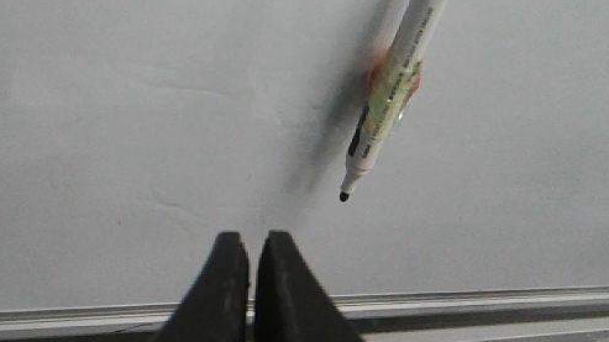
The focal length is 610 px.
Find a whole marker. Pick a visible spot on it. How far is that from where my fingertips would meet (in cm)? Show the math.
Where the fingertips would meet: at (254, 275), depth ≈ 11.6 cm
Whole marker: at (386, 103), depth ≈ 27.5 cm
Ahead = object depth - fingertip depth = 27.5 - 11.6 = 15.9 cm
Right of the fingertips ≈ 5.9 cm
Down from the fingertips ≈ -3.3 cm
Distance = sqrt(ahead^2 + right^2 + down^2) = sqrt(15.9^2 + 5.9^2 + (-3.3)^2) = 17.3 cm
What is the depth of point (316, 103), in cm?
29.0
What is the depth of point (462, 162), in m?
0.348
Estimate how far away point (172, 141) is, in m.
0.279
